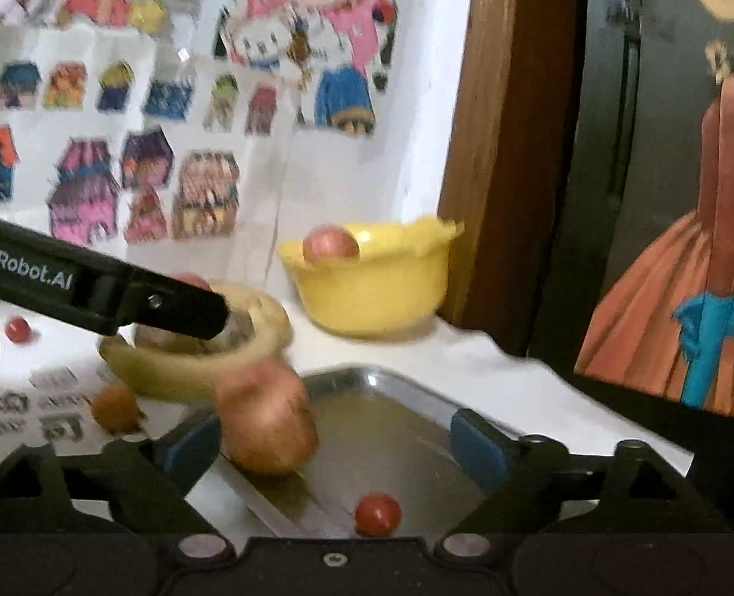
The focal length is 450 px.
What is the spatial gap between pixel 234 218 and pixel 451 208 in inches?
11.85

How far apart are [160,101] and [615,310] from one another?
2.526 ft

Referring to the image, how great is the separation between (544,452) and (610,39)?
83.2cm

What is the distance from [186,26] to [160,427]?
1.321 ft

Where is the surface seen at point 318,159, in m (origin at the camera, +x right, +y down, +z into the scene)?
(-0.061, -0.180, 0.561)

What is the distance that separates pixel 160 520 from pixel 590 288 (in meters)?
0.800

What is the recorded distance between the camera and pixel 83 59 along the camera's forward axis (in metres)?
0.330

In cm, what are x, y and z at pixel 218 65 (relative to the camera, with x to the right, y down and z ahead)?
(-15.9, -25.8, 42.8)

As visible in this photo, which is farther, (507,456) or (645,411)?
(645,411)

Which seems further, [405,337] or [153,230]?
[405,337]

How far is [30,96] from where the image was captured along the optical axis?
310 mm

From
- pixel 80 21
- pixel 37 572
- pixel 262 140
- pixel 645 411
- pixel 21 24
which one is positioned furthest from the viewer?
pixel 645 411

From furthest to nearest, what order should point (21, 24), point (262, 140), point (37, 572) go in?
point (262, 140)
point (21, 24)
point (37, 572)

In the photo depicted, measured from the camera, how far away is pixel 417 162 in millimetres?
660

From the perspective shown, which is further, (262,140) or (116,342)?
(262,140)

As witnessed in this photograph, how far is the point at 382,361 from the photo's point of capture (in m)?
0.463

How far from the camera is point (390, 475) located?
276 mm

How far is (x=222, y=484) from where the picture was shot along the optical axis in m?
0.239

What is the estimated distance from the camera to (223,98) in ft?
1.473

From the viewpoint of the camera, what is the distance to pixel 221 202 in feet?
1.599

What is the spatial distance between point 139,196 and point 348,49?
0.330 meters

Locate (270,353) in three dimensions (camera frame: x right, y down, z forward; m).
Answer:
(-0.077, 0.044, 0.350)

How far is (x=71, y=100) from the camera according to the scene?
340 mm
